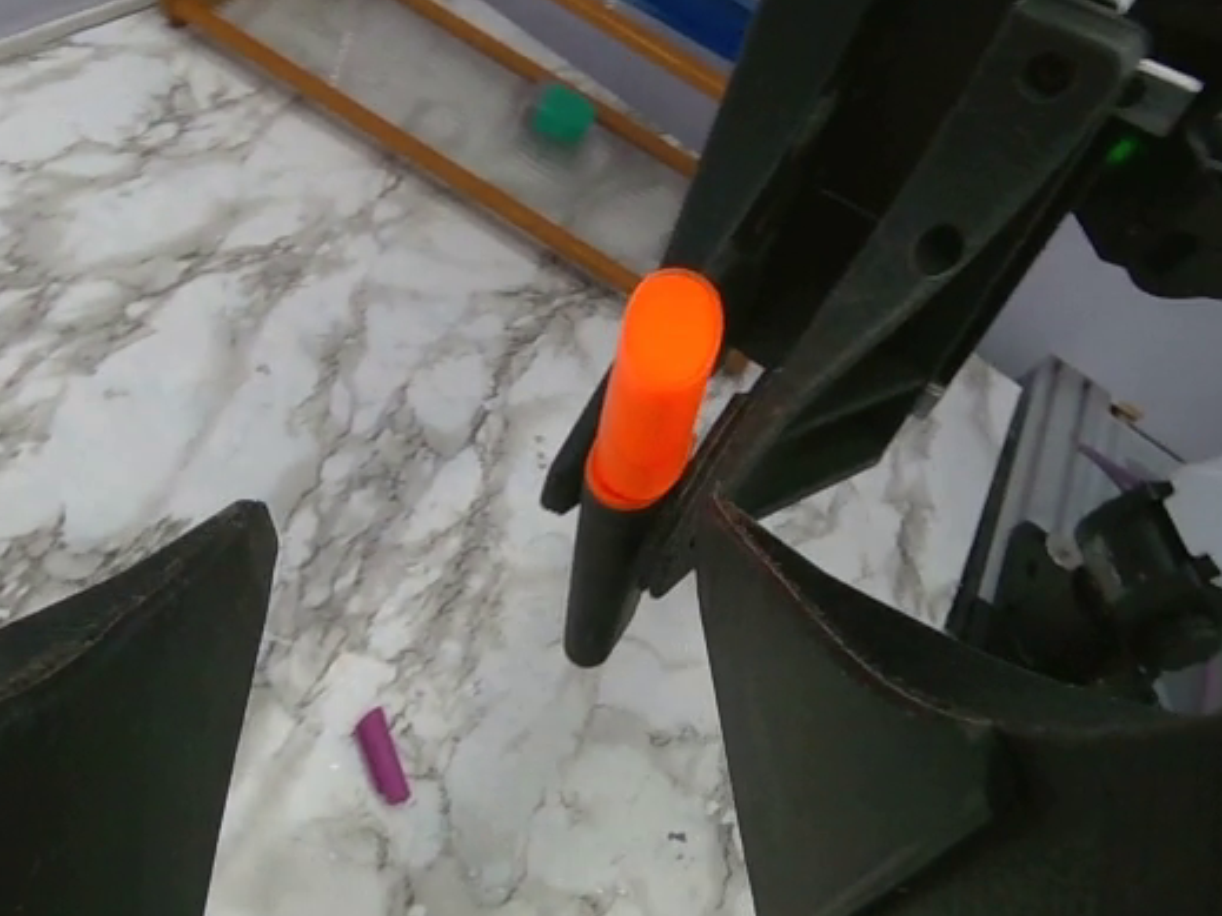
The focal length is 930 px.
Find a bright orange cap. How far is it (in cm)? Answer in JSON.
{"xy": [672, 323], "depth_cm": 14.6}
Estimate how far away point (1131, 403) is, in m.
0.794
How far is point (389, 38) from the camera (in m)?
0.750
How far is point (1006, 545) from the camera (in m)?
0.651
